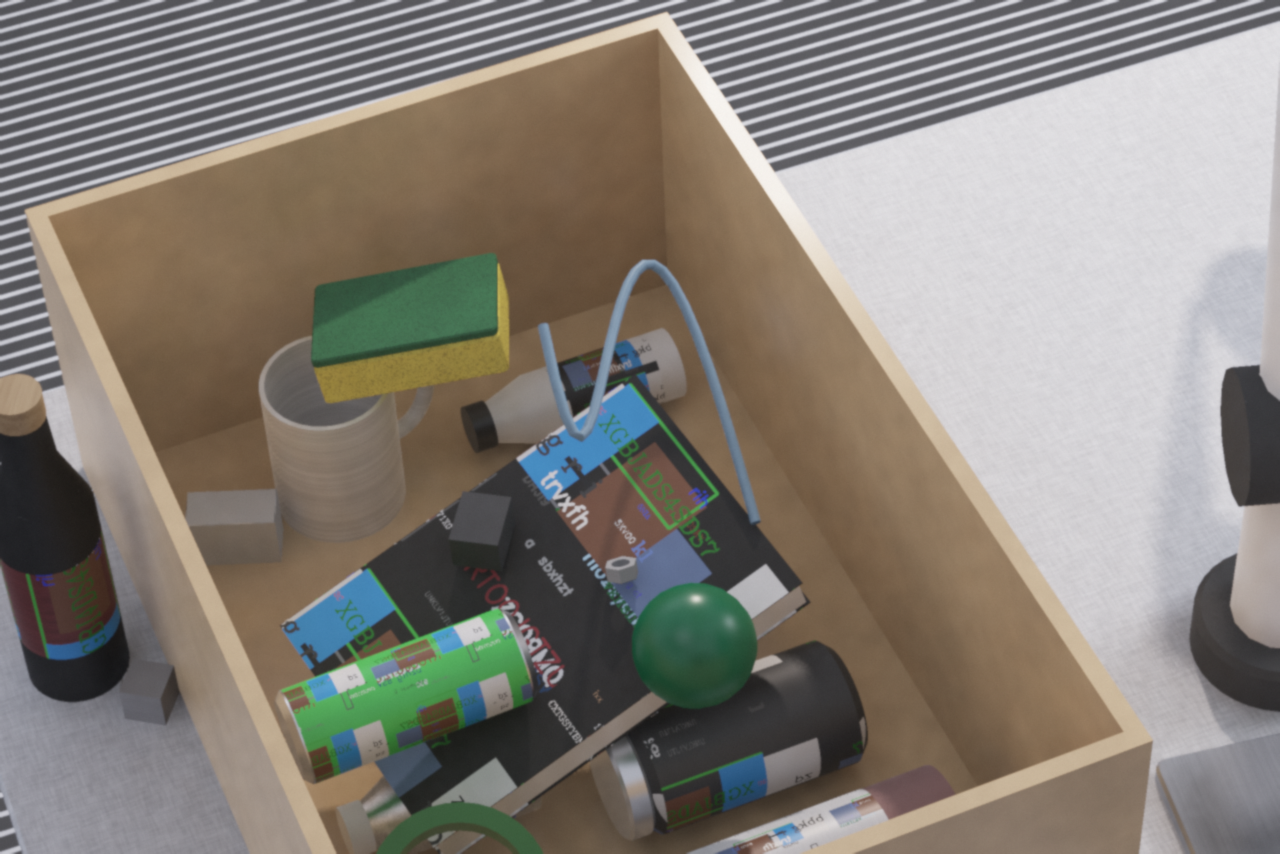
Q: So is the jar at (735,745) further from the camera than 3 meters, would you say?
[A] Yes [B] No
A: [B]
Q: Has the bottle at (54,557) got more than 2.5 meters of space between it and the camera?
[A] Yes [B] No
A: [B]
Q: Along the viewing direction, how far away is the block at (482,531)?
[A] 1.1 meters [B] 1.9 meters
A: [B]
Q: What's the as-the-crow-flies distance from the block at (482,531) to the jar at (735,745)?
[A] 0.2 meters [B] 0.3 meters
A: [A]
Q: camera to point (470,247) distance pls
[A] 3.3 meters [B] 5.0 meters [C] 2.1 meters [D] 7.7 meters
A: [C]
